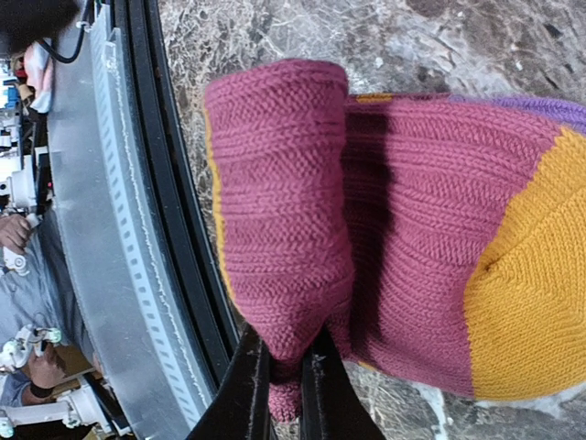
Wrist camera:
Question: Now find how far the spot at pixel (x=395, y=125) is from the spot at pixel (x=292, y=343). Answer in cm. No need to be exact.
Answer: Estimated: 5 centimeters.

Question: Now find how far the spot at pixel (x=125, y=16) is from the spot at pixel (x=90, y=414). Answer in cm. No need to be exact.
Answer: Estimated: 93 centimeters.

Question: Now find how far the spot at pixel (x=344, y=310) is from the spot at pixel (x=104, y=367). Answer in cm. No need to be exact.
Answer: Estimated: 59 centimeters.

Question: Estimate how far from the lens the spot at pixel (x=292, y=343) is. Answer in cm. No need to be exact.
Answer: Approximately 7 centimeters.

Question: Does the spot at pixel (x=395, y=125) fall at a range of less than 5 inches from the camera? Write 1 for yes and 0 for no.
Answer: 1

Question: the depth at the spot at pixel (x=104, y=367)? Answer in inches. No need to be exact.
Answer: About 19 inches from the camera.

